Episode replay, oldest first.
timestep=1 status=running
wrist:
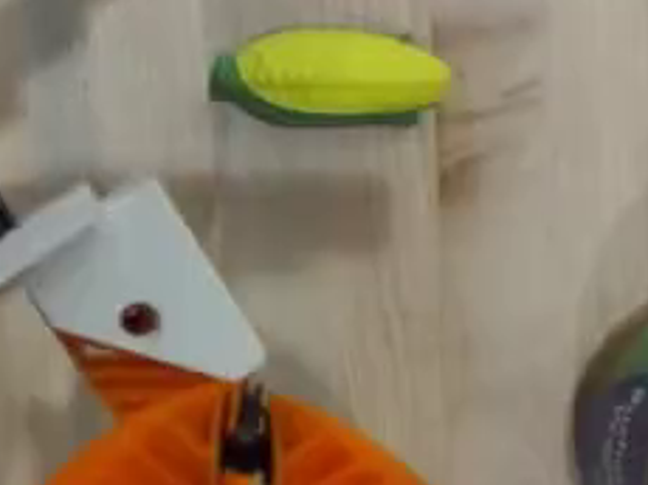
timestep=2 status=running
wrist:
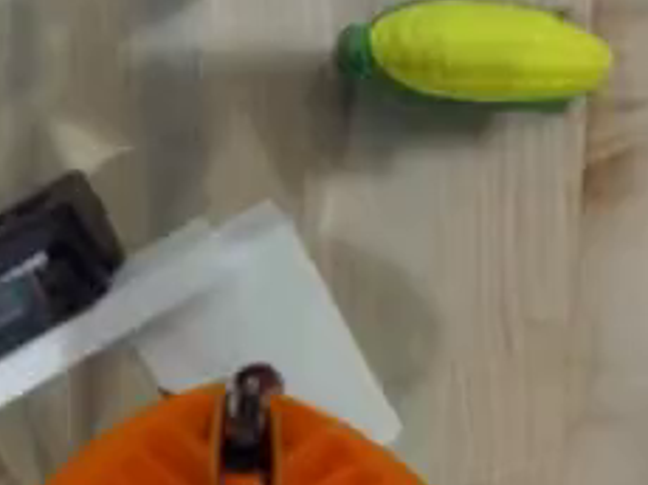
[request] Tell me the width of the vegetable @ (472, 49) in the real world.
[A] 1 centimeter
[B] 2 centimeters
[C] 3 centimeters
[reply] C
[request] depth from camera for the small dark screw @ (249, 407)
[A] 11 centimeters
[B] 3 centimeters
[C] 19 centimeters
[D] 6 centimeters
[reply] C
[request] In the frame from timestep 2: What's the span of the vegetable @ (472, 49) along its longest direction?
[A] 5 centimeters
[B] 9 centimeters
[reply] B
